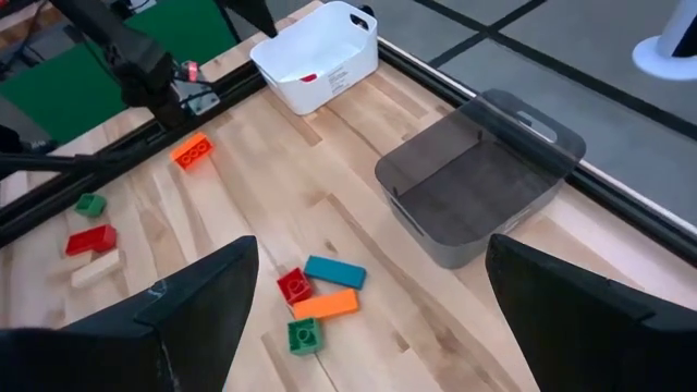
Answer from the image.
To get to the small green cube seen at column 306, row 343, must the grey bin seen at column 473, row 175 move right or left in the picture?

Left

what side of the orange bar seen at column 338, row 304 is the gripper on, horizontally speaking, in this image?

Right

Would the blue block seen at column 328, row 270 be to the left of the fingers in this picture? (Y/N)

Y

